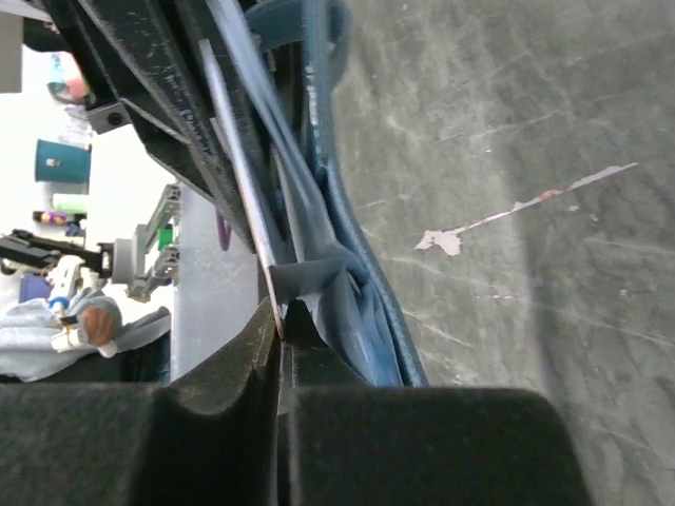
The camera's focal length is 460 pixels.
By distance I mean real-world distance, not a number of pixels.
Euclidean distance the point at (x=36, y=76) to the point at (x=58, y=195): 0.735 m
the point at (x=427, y=278) distance to camera: 0.249 m
the point at (x=383, y=371) camera range: 0.130 m
the point at (x=383, y=371) → the point at (x=427, y=278) length: 0.125 m
the point at (x=36, y=76) distance from lens: 2.544 m
the point at (x=671, y=337) depth value: 0.152 m
the point at (x=58, y=195)/the point at (x=169, y=63) closer to camera: The point at (x=169, y=63)
